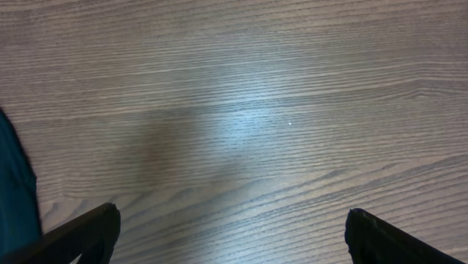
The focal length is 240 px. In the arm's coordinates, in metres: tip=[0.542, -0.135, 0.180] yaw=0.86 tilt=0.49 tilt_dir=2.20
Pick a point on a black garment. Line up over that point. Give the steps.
Black garment: at (20, 224)
Spot straight below the gripper: (215, 164)
Offset right in the image ≈ -0.207 m
Offset up in the image ≈ -0.062 m
Image right, in the arm's axes = (cos(yaw), sin(yaw)) = (cos(0.86), sin(0.86)) = (0.652, 0.758)
Image up, in the arm's axes = (-sin(yaw), cos(yaw)) = (-0.758, 0.652)
Move = offset right · image right + offset up · image up = -0.207 · (0.652, 0.758) + (-0.062) · (-0.758, 0.652) = (-0.088, -0.197) m
Target = tip + move = (0.542, -0.135) + (-0.088, -0.197) = (0.454, -0.332) m
Length of the move = √((-0.088)² + (-0.197)²) = 0.216 m
Already lined up (within 0.02 m)? 0.216 ≥ 0.02, so no
